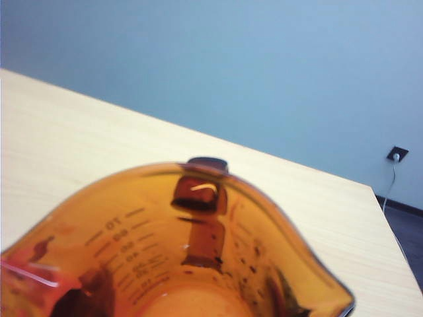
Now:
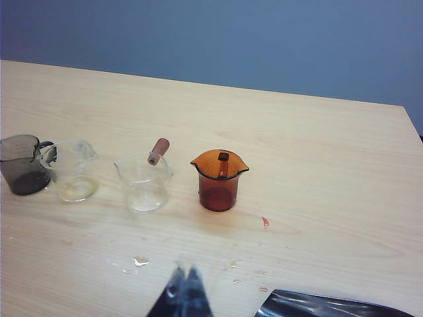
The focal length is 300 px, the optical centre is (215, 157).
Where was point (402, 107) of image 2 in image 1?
[370, 189]
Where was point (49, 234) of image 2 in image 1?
out of view
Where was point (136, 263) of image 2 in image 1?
out of view
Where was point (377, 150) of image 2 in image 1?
[352, 255]
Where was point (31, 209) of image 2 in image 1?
out of view
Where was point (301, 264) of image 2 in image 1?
out of view
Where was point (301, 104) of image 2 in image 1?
[262, 167]
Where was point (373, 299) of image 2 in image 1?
out of view
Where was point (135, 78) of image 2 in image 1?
[40, 89]
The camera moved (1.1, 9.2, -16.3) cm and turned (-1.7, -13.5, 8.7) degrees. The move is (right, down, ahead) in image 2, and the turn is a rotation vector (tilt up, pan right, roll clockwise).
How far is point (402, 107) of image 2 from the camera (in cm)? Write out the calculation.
In image 1: (370, 189)
Lens distortion: small
Without the rotation = (370, 189) rotated by (1.7, 13.5, -8.7) degrees = (477, 151)
Shift in x = 477 − 402 = 75 px
Pixels from centre = 477 − 215 = 262 px
Depth = (focal length × move right − pixels from centre × move ahead) ÷ shift = (300 × 1.1 − 262 × (-16.3)) ÷ 75 = (330 − (-4270.6)) ÷ 75 = 4600.6 ÷ 75 = 61.3 cm
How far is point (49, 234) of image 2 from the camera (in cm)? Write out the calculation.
In image 1: out of view, so can't triangulate
Depth ≈ 35.6 cm
